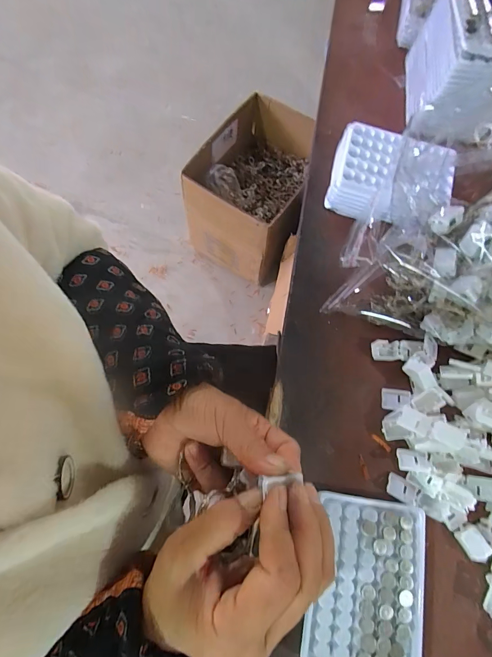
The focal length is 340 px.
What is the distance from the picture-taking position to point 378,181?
38.8 centimetres

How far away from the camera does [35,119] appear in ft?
4.37

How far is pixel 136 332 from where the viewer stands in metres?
0.26

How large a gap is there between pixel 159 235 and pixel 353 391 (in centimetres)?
103.7

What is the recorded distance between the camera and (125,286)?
0.31 metres

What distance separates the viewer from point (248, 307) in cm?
114.7

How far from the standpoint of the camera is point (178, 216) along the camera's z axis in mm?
1230

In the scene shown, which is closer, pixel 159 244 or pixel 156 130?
pixel 159 244

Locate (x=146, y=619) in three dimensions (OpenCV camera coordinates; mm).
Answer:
(-58, 170, 186)

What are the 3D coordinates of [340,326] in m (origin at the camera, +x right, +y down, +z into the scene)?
(0.100, 0.000, 0.360)

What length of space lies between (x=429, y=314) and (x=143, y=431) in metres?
0.29

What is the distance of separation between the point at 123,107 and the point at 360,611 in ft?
5.88

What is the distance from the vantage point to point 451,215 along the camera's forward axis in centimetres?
32.0

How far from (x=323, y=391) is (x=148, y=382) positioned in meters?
0.18

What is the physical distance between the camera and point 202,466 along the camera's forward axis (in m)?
0.23

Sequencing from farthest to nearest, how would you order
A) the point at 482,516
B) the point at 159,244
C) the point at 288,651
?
the point at 159,244 → the point at 482,516 → the point at 288,651

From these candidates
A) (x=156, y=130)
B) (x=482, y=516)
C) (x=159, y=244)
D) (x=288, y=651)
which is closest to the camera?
(x=288, y=651)

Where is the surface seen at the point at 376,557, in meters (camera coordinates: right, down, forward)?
(0.111, 0.195, 0.271)

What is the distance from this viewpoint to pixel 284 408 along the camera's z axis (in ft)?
1.07

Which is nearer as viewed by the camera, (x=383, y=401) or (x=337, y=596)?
(x=337, y=596)

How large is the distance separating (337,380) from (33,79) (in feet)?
5.71

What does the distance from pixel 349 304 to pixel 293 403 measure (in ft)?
0.40

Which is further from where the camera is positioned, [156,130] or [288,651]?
[156,130]
